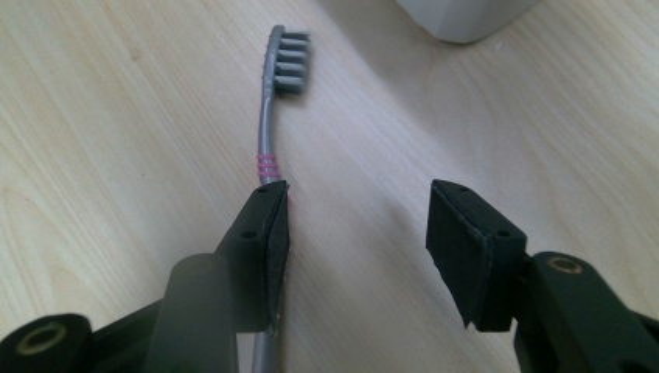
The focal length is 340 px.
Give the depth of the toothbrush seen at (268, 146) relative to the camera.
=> 13.6 cm
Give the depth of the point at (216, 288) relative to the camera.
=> 6.1 cm
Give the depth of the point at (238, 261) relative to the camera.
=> 7.2 cm
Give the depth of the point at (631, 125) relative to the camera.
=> 13.6 cm
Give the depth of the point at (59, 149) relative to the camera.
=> 15.1 cm
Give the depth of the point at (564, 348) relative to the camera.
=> 5.2 cm
